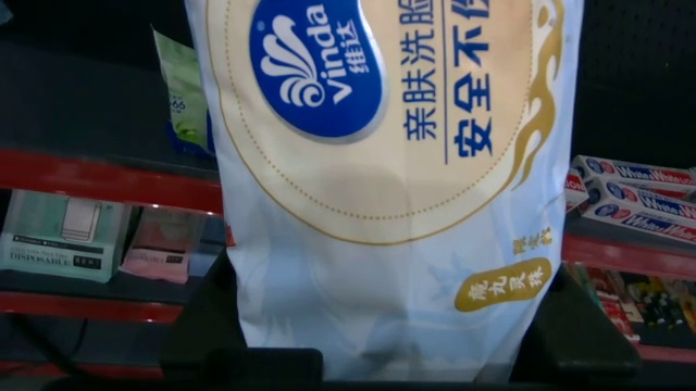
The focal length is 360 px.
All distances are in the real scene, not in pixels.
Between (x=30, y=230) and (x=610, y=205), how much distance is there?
0.88 m

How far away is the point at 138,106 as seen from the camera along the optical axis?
14.45 inches

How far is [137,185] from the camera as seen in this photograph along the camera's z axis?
326 millimetres

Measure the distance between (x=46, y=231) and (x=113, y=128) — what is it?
16.32 inches

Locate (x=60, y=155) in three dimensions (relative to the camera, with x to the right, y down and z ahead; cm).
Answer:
(-25.0, -3.6, 31.1)

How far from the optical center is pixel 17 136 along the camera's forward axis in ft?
1.04

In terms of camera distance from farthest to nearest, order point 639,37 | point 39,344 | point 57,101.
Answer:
point 39,344 → point 639,37 → point 57,101

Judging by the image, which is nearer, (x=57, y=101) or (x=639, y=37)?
(x=57, y=101)

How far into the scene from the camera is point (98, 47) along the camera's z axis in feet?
1.32

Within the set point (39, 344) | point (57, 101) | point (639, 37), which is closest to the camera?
point (57, 101)

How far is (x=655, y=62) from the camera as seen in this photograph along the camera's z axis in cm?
57.7

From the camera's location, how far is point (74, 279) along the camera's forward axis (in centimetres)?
62.8

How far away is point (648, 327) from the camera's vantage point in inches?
33.68

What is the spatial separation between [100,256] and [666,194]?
88.2 centimetres

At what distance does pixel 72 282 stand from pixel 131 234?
121mm

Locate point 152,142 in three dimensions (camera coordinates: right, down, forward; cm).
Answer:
(-18.5, -5.2, 34.2)

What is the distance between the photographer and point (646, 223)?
44.0cm

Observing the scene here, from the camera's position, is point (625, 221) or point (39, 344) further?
point (39, 344)

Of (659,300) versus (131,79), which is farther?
(659,300)

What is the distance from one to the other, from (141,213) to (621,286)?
1.15m

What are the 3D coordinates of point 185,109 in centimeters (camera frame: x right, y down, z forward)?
(-12.7, -7.0, 28.3)

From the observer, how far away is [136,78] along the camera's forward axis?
1.277 ft

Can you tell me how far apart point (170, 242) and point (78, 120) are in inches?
15.11
